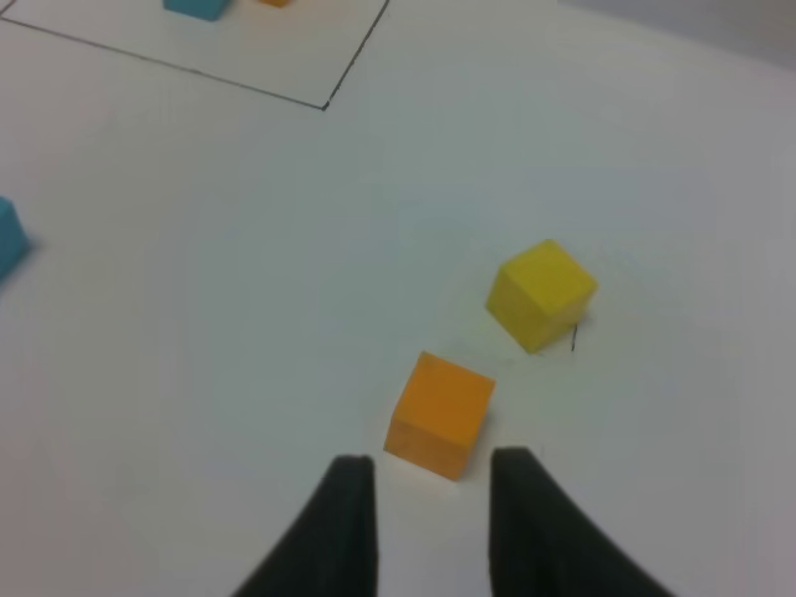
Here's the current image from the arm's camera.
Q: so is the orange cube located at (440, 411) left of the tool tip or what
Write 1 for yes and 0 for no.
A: 0
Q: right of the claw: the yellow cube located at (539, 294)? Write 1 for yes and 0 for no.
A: 1
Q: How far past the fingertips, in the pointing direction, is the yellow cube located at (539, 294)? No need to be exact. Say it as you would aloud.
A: two hundred seventy-eight millimetres
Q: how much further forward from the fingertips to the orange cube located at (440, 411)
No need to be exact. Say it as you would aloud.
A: two hundred thirteen millimetres
